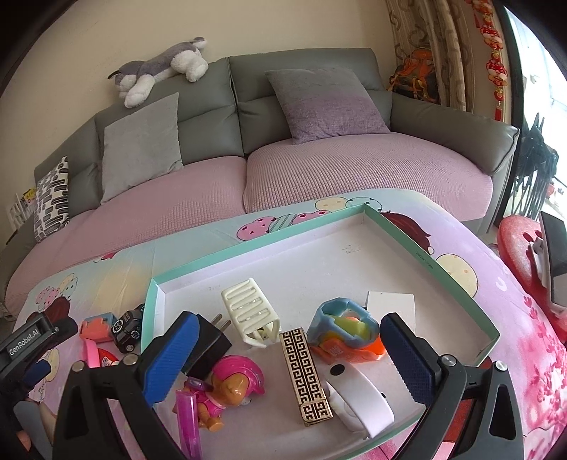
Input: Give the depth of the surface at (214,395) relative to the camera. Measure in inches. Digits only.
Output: 5
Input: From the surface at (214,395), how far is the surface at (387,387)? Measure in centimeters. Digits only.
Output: 13
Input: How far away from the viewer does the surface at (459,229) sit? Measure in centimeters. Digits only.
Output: 25
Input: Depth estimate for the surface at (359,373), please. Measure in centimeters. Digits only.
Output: 11
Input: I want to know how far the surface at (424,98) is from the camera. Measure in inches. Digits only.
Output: 31
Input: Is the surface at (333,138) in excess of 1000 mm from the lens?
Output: No
